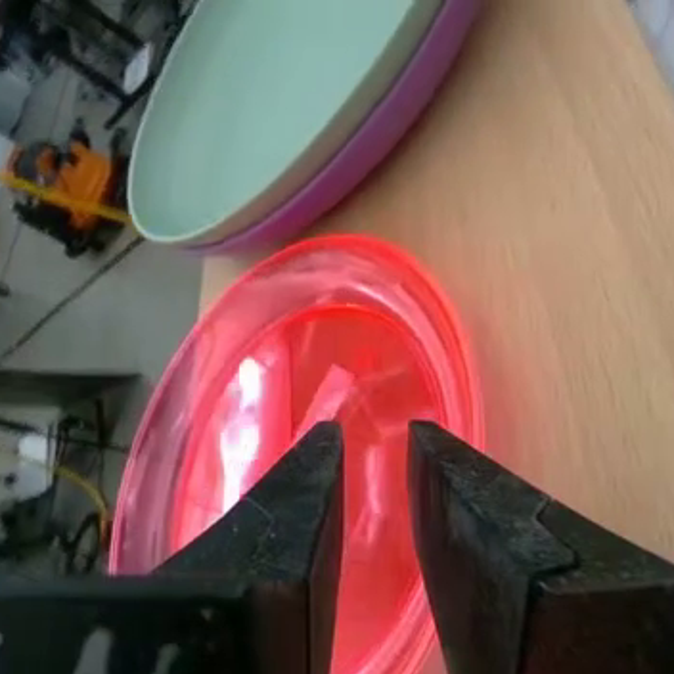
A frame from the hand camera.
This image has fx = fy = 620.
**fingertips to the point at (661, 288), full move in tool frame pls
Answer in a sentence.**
The move is 5.7 cm right, 2.5 cm up and 2.3 cm forward.

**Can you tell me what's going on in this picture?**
A dark two-fingered gripper is over a translucent pinkish-red dish on a wood-grain surface, next to a pale green dish and a purple one, with a cluttered floor in the background.

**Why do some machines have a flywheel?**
A flywheel stores rotational energy and helps keep the machine's speed steady.

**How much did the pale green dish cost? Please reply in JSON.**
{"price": null, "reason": "The photo doesn't show what the pale green dish cost, so I can't tell."}

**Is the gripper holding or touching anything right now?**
Nothing clearly held; can't tell if it's touching the dish

